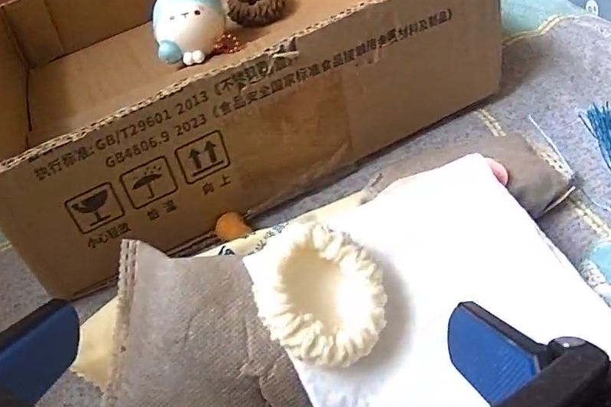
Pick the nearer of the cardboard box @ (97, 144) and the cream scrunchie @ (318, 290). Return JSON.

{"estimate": "cream scrunchie"}

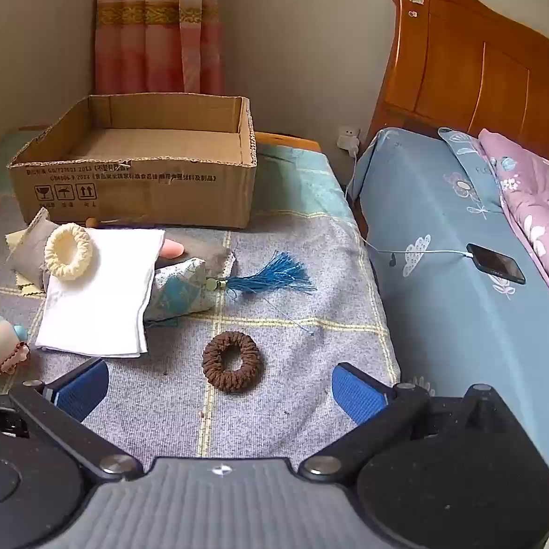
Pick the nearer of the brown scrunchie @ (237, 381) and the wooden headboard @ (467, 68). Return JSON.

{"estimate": "brown scrunchie"}

